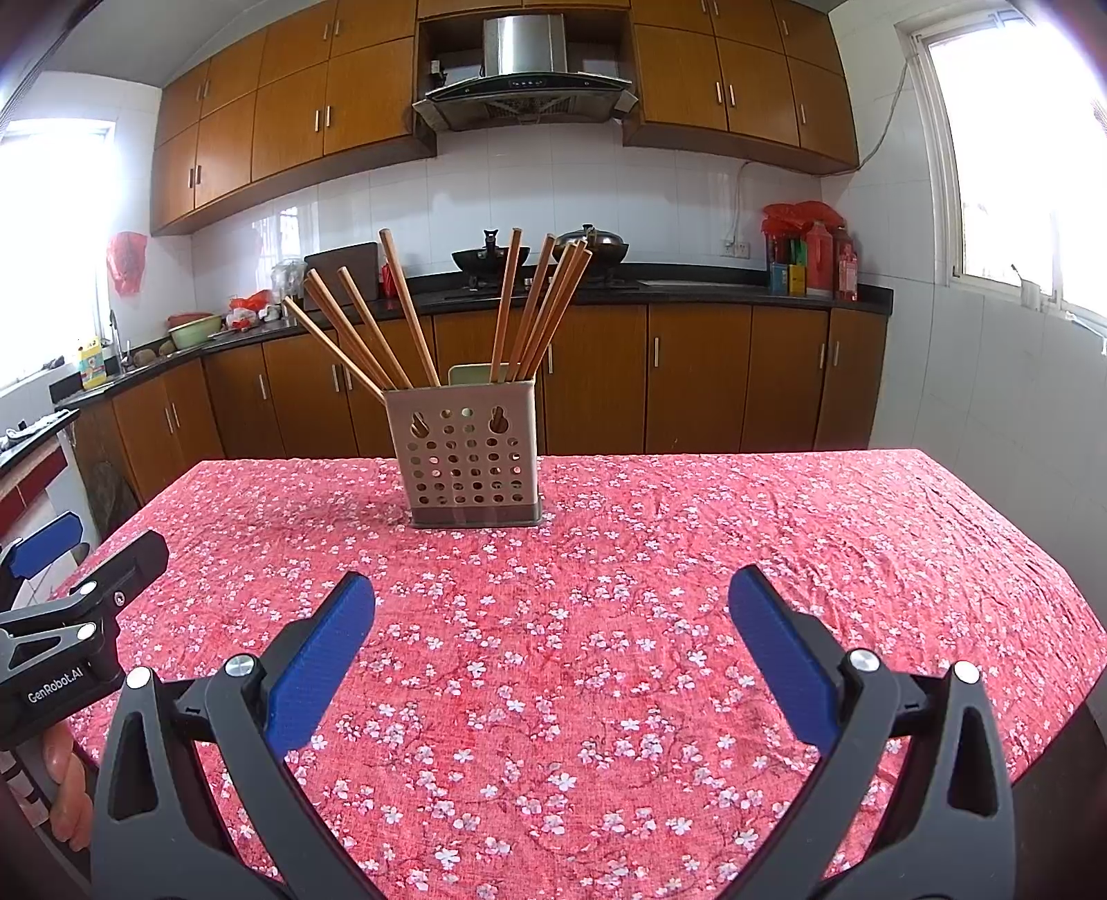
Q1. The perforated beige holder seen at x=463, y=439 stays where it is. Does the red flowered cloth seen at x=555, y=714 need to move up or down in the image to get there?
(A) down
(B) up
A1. B

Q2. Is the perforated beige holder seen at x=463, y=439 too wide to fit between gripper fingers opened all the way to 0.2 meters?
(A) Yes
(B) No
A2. B

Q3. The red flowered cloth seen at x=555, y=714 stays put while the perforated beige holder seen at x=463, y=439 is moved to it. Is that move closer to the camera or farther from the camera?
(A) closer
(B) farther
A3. A

